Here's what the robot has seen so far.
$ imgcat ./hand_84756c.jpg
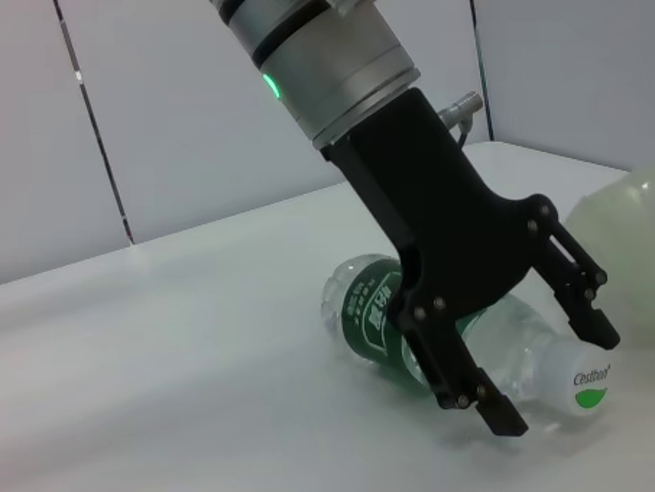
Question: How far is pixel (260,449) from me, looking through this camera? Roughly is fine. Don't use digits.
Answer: Forty-five centimetres

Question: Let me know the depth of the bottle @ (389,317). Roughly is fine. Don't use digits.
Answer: Thirty-seven centimetres

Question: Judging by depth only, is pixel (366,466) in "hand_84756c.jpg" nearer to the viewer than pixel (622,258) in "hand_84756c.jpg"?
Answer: Yep

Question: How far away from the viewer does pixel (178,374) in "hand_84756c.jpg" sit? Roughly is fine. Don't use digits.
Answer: Fifty-five centimetres

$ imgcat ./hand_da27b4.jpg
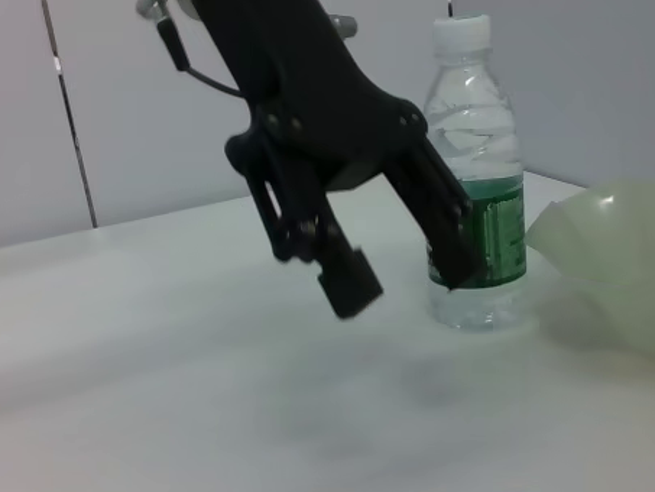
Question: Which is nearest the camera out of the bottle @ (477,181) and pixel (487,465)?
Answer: Pixel (487,465)

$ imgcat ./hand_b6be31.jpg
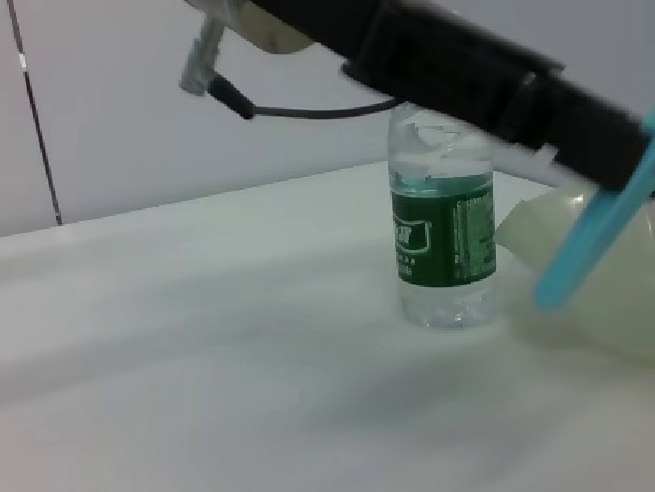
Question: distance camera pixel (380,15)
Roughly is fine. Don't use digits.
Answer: Thirty centimetres

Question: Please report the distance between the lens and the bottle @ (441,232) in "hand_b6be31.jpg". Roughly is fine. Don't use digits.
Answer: Forty-eight centimetres

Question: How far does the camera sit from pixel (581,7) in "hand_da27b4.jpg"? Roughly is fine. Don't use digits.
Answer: Seventy-three centimetres

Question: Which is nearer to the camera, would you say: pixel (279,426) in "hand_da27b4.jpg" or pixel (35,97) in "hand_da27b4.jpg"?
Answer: Pixel (279,426) in "hand_da27b4.jpg"

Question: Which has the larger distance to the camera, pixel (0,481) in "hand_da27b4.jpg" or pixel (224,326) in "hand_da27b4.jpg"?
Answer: Pixel (224,326) in "hand_da27b4.jpg"

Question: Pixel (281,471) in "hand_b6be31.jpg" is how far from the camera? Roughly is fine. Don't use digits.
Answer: Thirty-nine centimetres

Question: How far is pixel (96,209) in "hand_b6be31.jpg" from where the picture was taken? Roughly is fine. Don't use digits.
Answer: Eighty-six centimetres

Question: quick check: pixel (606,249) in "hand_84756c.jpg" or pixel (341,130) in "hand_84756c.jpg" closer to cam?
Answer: Pixel (341,130) in "hand_84756c.jpg"

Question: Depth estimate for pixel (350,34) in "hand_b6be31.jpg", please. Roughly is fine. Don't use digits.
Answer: Thirty-one centimetres

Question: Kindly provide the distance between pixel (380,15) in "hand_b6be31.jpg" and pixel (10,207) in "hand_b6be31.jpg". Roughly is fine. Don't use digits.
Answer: Sixty-one centimetres

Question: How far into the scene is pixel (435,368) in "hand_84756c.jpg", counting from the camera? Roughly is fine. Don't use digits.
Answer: Thirty-six centimetres

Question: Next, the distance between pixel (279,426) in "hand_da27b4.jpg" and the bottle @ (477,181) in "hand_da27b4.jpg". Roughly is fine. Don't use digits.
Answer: Seventeen centimetres

